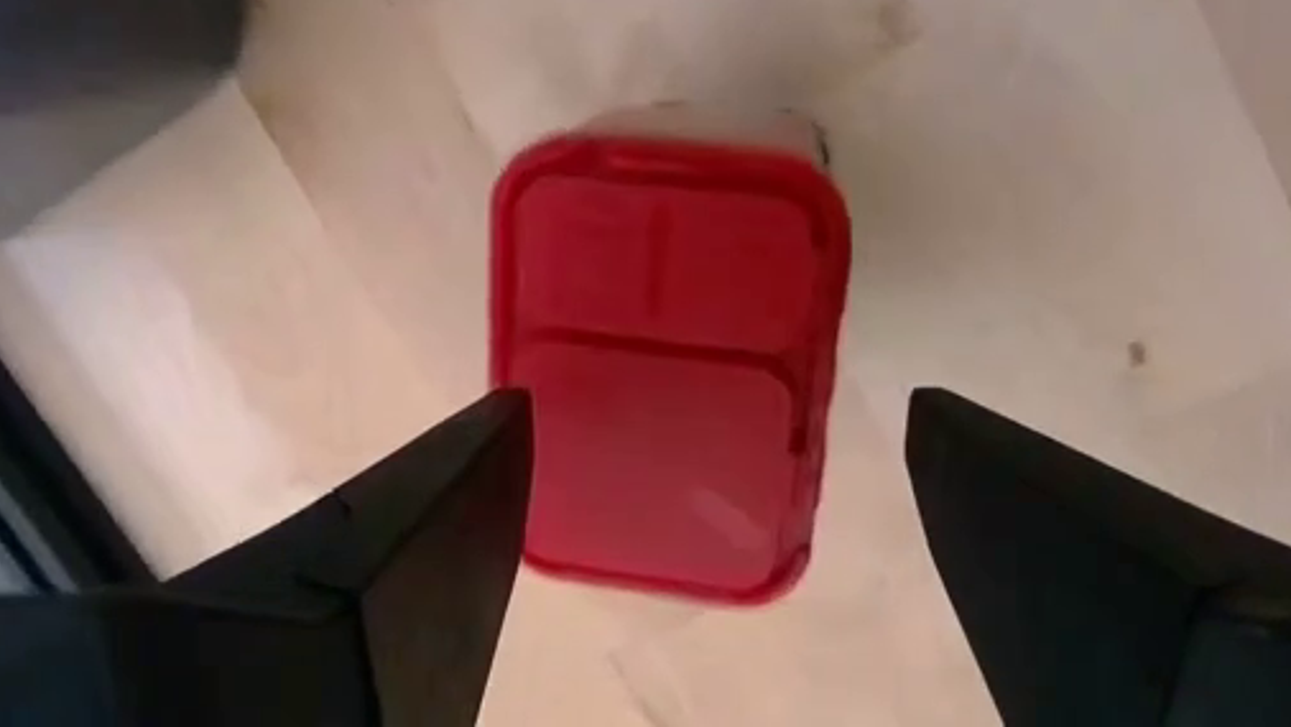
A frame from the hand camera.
- the red lid at column 674, row 251 span across: 4.5 cm
- measured depth of the red lid at column 674, row 251: 10.5 cm
